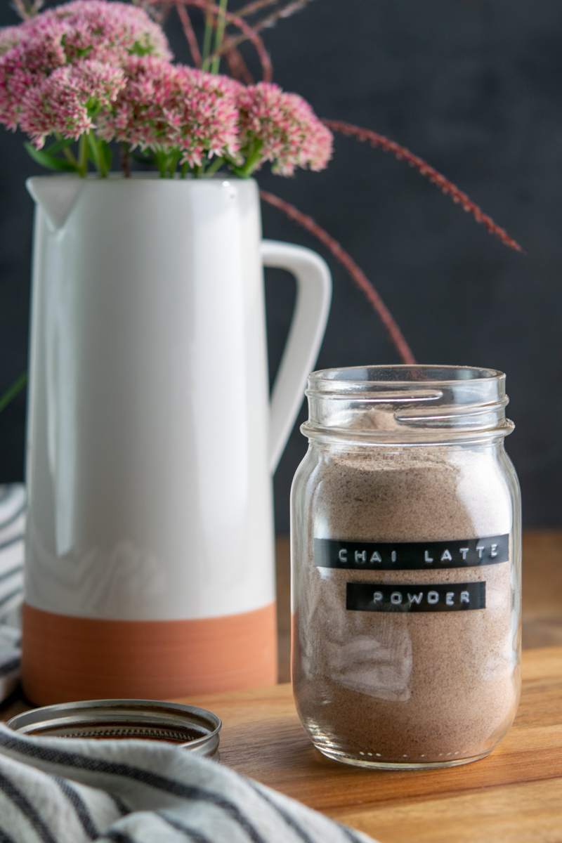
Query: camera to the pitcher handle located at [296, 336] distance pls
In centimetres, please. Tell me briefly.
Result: Looks like 60.9 centimeters.
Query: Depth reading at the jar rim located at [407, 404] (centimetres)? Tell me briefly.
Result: Roughly 46.1 centimeters from the viewpoint.
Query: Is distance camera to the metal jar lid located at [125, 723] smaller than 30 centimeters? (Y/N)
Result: N
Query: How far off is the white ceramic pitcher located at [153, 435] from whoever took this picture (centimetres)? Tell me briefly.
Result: Depth: 53.8 centimeters.
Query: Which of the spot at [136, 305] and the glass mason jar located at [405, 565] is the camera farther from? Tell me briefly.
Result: I'd go with the spot at [136, 305].
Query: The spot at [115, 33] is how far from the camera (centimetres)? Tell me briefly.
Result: Roughly 54.0 centimeters.
